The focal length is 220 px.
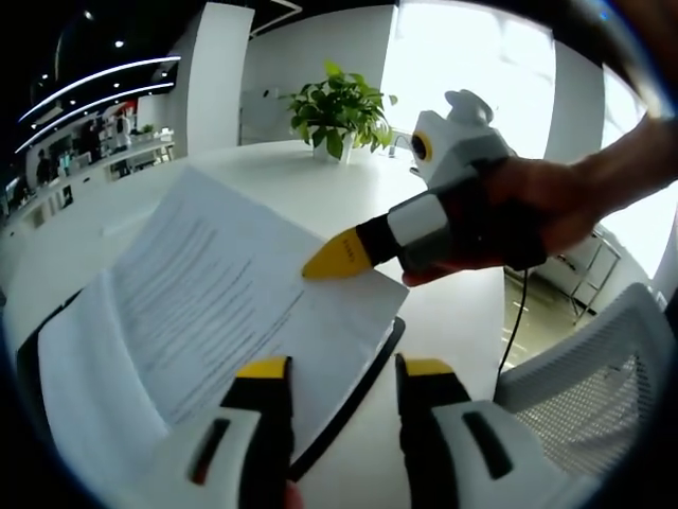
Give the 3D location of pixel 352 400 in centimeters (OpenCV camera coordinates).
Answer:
(0.6, 9.8, 12.7)

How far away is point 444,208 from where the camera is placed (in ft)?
0.38

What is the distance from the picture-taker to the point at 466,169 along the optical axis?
4.66 inches

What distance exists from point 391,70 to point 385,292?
2.60 m

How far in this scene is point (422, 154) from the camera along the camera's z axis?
160 millimetres

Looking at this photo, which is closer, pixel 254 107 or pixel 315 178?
pixel 315 178

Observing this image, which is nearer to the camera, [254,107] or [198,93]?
[198,93]

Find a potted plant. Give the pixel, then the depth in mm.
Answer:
[344, 111], 545 mm

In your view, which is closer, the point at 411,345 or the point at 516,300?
the point at 411,345

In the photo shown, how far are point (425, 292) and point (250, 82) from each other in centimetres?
395.7

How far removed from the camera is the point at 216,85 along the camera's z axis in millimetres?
1747

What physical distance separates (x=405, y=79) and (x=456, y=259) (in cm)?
248.2

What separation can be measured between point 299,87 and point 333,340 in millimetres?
3170

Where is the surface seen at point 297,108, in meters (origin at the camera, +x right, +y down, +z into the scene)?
(-0.162, -0.509, 0.652)

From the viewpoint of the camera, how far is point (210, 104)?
1.84m

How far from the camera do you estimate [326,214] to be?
36.0 centimetres

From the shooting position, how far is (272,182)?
1.559 feet

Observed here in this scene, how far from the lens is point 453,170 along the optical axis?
13.6 cm
